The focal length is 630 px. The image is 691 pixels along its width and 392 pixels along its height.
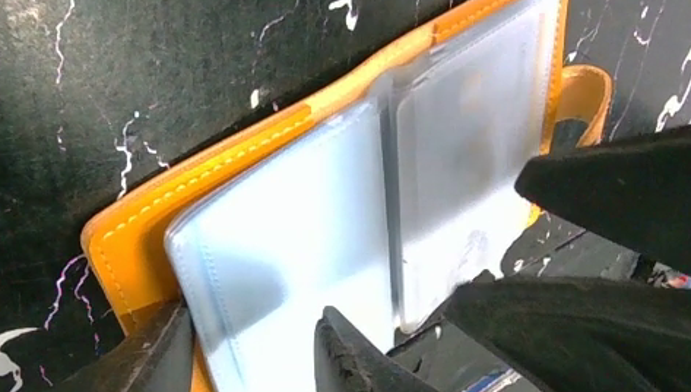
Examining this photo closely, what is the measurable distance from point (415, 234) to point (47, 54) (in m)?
0.117

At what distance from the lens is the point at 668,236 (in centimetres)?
18.9

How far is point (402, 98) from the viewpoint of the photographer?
159 millimetres

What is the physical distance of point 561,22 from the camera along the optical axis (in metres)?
0.204

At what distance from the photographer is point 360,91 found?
153 mm

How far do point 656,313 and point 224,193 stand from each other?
89 mm

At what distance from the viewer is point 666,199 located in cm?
18.2

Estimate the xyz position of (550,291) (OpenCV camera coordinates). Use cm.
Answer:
(4.4, 2.1, 14.5)

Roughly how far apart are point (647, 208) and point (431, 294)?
0.219 feet

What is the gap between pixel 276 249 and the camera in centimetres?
15.1

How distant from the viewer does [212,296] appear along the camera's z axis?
14.1cm

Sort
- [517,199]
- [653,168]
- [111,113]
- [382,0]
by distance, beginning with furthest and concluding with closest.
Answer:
[517,199]
[653,168]
[382,0]
[111,113]

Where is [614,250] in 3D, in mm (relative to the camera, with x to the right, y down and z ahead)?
(141, 30, 356)

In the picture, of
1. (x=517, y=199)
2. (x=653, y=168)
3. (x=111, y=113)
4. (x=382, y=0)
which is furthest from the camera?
(x=517, y=199)

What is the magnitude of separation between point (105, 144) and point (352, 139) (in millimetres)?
61

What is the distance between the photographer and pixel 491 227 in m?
0.222

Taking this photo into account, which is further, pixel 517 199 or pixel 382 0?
pixel 517 199

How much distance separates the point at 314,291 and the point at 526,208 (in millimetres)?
100

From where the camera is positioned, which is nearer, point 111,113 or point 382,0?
point 111,113

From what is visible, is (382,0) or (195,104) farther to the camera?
(382,0)

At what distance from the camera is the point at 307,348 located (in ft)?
0.582

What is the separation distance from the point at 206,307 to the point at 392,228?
63mm

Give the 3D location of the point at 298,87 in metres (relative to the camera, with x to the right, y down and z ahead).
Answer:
(-0.011, -0.024, 0.144)
